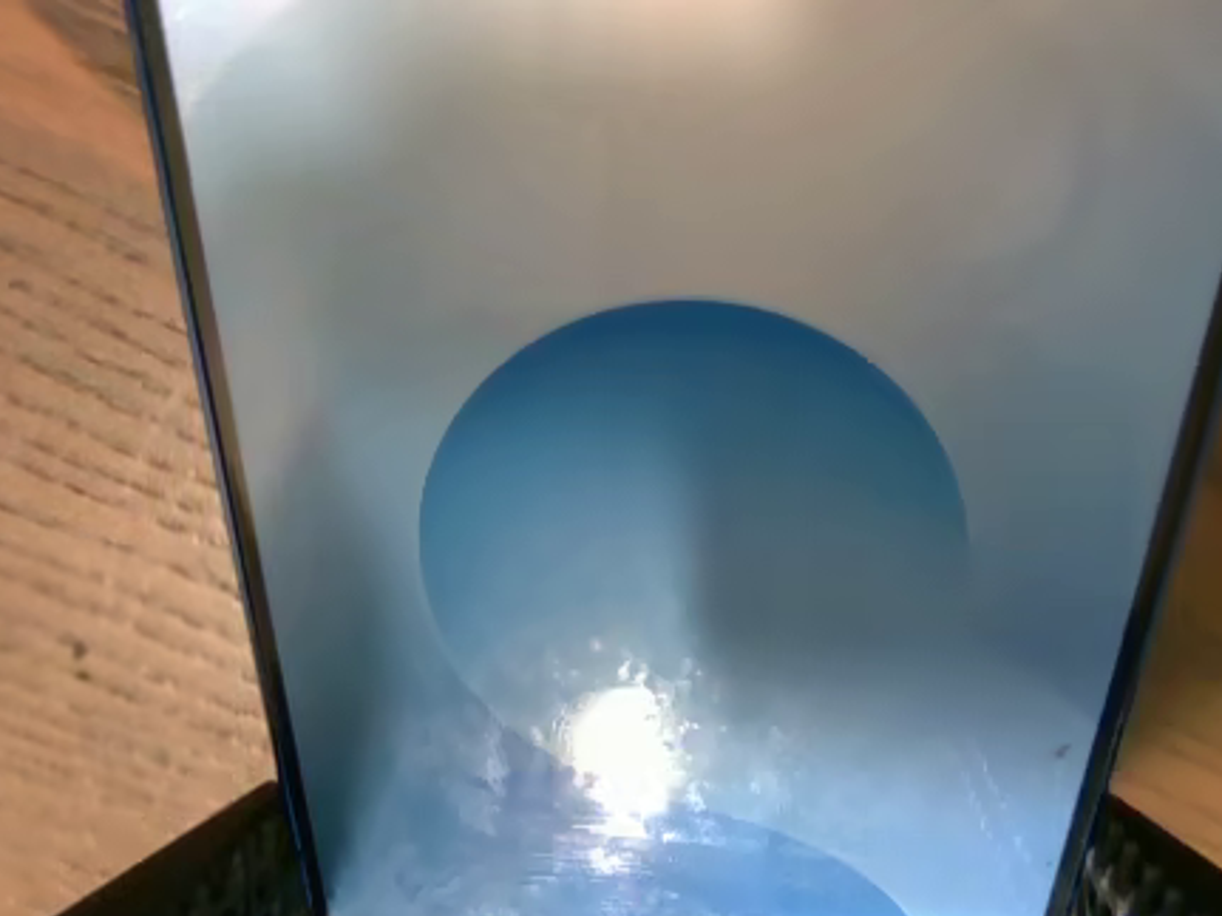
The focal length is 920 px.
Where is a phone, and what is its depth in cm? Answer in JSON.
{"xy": [721, 296], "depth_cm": 6.8}
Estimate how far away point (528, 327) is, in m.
0.07
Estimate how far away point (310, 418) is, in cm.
7.3
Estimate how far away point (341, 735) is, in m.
0.08
